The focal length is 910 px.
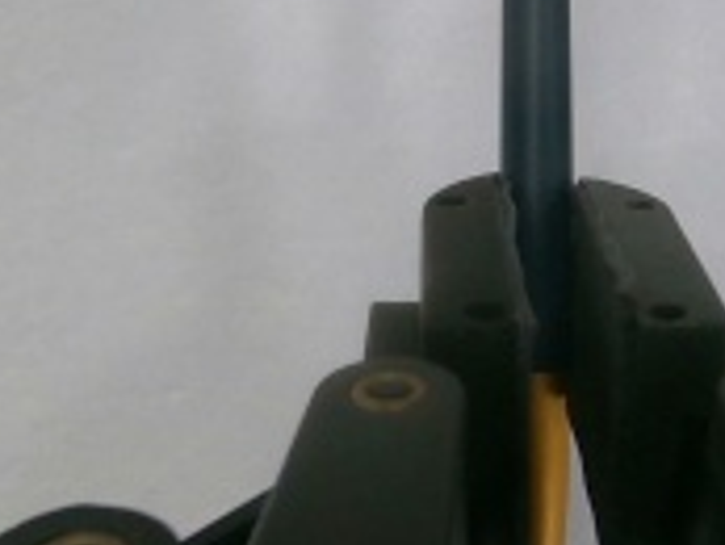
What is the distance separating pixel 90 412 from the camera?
15.3 centimetres

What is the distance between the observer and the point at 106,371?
154mm

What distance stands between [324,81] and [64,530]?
10.4 cm

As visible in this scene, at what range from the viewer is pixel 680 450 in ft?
0.268

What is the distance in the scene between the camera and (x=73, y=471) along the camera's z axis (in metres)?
0.152

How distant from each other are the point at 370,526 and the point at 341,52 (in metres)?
0.110

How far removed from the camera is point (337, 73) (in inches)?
6.25

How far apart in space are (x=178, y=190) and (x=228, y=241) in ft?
0.039

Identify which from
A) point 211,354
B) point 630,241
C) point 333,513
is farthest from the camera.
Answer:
point 211,354

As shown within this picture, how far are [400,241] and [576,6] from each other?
2.02 inches

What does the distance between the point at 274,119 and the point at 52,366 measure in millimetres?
54

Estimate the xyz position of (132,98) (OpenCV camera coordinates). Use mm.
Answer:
(-37, -28, 160)

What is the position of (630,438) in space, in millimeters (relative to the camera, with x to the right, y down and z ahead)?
(25, 15, 82)

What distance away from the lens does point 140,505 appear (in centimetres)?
15.1

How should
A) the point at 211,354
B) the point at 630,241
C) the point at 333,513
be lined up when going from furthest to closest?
the point at 211,354 → the point at 630,241 → the point at 333,513

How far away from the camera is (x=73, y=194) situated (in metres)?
0.158

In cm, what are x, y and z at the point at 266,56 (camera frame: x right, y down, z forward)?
(-1.6, -3.6, 16.0)

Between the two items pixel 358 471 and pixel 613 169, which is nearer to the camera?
pixel 358 471

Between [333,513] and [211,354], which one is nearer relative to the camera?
[333,513]

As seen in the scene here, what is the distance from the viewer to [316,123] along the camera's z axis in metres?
0.158

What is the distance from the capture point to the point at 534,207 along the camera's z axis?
10.8 centimetres

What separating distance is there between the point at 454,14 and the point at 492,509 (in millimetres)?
99

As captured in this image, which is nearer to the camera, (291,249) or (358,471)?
(358,471)
